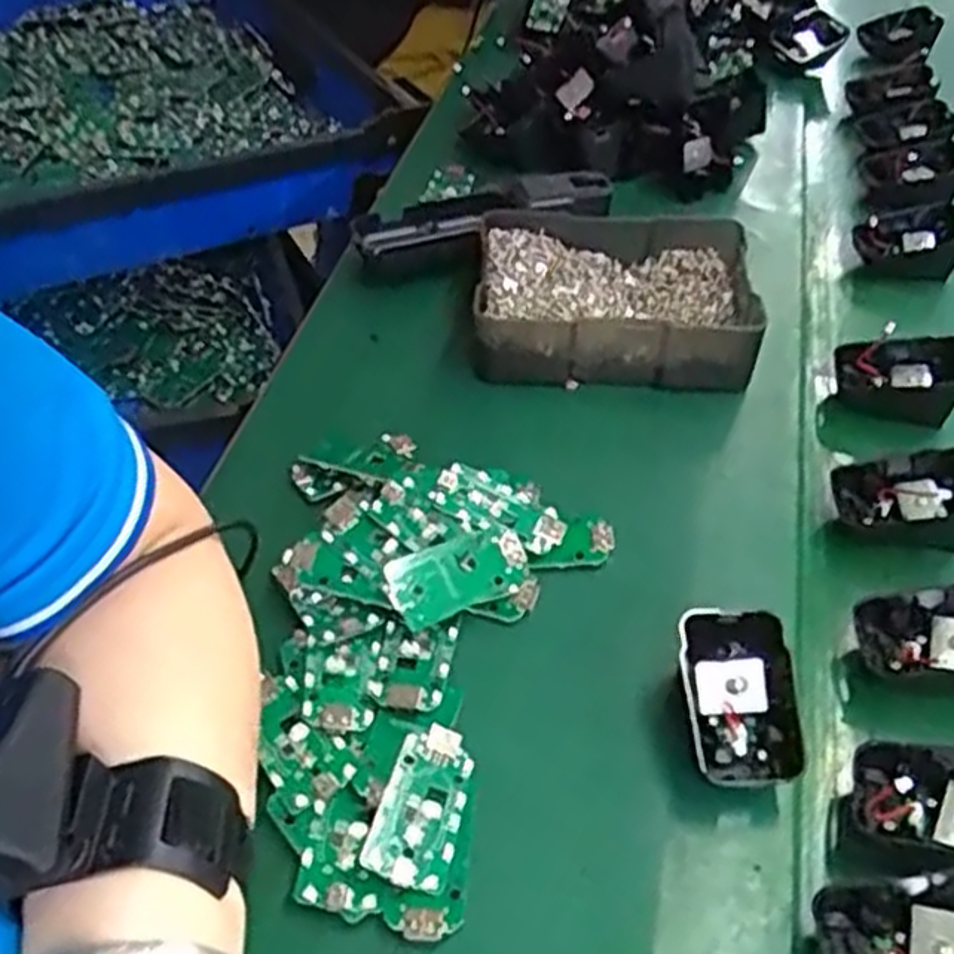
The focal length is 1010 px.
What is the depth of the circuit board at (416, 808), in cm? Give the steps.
Edges: (450, 729), (394, 886)
Actual size ~ 6.4 cm
Apparent size = sqrt((450 - 394)**2 + (886 - 729)**2) = 167 px
Distance from the camera = focal length * actual size / apparent size = 1010 * 6.4 / 167 = 38.7 cm
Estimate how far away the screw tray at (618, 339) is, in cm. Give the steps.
Edges: (471, 296), (763, 307)
Actual size ~ 17.5 cm
Apparent size = sqrt((763 - 471)**2 + (307 - 296)**2) = 292 px
Distance from the camera = focal length * actual size / apparent size = 1010 * 17.5 / 292 = 60.5 cm
